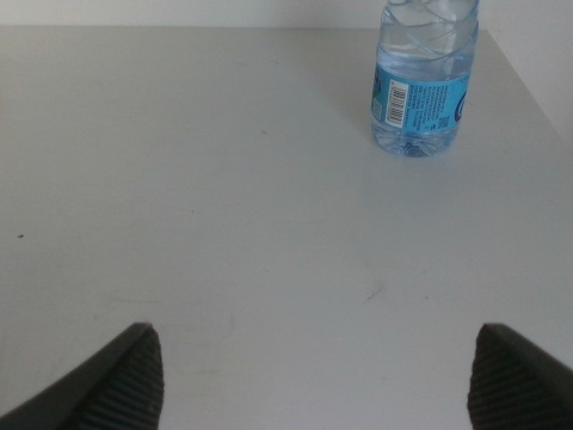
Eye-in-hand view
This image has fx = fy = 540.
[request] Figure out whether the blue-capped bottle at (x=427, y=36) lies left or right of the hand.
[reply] That's right.
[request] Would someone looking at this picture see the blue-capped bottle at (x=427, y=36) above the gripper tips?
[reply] Yes.
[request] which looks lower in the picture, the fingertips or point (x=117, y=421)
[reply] Point (x=117, y=421) is lower in the picture.
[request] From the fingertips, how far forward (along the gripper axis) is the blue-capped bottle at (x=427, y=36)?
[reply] 10.2 inches from the fingertips.
